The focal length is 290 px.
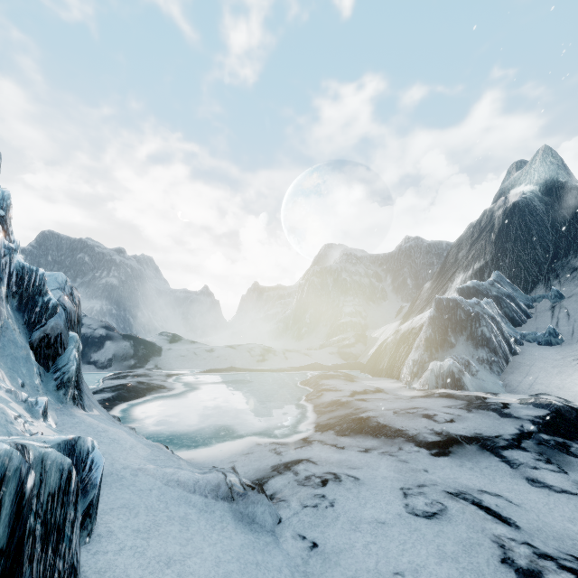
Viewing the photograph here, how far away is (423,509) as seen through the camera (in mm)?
5676

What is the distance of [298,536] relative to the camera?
4.83 metres

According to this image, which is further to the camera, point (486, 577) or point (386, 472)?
point (386, 472)

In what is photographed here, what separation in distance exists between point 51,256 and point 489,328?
3737 inches

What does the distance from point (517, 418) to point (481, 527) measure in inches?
281

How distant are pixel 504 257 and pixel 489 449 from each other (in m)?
35.3

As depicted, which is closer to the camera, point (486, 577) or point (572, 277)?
point (486, 577)

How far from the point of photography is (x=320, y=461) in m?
8.12

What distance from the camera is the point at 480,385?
18.9 meters

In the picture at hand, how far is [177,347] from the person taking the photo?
38.5 meters

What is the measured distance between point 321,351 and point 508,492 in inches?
1531

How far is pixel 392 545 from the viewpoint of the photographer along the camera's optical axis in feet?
15.7

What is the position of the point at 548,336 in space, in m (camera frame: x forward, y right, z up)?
(22.89, 20.57, -3.76)

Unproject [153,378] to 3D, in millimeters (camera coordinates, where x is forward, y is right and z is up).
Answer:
(24125, -11346, -7501)

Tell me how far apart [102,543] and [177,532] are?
41.9 inches

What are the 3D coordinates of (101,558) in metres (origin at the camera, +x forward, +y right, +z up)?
(3.14, -2.04, -2.93)

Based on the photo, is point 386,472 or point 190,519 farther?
point 386,472

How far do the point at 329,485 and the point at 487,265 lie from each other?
3916cm

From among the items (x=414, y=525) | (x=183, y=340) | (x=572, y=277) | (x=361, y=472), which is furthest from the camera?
(x=183, y=340)

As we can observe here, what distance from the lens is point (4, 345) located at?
6.59 metres

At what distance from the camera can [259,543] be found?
4461mm

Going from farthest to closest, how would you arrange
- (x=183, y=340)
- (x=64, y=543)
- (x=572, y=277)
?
(x=183, y=340), (x=572, y=277), (x=64, y=543)

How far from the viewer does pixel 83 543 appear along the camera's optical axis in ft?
10.6
